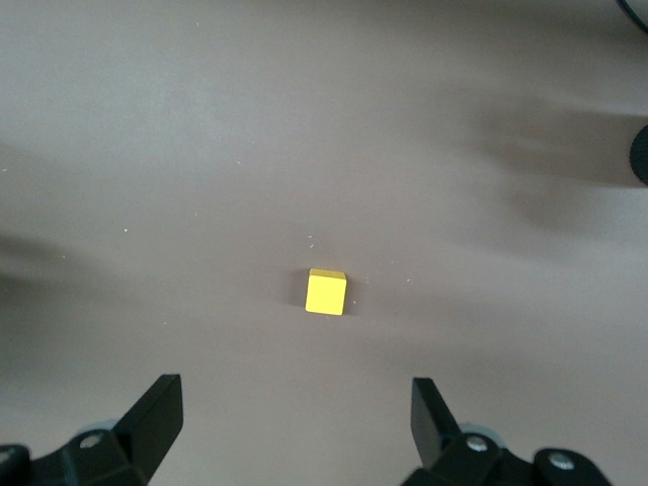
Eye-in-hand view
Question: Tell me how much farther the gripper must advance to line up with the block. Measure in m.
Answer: 0.359 m

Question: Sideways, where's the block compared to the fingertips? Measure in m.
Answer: right: 0.013 m

